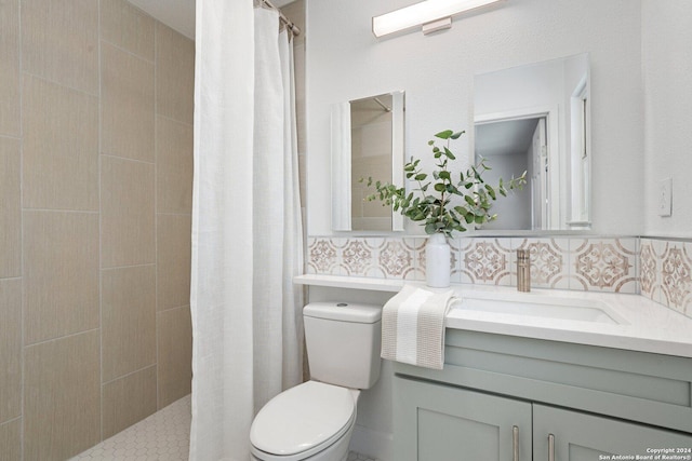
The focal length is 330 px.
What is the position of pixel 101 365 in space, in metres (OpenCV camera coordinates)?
(-1.30, 0.72, 1.73)

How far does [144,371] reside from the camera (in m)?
1.96

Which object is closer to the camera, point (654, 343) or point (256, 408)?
point (654, 343)

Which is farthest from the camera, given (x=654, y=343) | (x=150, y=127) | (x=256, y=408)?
(x=150, y=127)

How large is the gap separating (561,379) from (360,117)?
141 cm

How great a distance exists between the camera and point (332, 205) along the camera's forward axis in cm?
180

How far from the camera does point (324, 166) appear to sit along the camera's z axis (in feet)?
6.07

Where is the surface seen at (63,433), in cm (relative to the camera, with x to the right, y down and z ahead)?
(-135, 97, 156)

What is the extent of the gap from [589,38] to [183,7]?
6.95 feet

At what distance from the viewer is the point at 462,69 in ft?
4.90

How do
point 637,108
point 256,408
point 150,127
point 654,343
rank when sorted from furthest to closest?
point 150,127 → point 256,408 → point 637,108 → point 654,343

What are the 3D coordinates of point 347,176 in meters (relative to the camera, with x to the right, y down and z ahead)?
(0.01, -0.29, 1.75)

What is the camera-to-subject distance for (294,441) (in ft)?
3.39

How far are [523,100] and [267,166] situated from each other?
3.89 ft

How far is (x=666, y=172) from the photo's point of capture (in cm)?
105

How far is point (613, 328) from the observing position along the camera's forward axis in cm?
82

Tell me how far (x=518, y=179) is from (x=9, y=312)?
226cm

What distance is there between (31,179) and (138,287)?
76 cm

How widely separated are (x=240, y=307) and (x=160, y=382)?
1.18 metres

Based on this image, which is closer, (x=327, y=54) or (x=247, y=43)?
(x=247, y=43)

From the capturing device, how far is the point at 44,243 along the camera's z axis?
4.99ft

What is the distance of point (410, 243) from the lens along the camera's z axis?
5.25ft
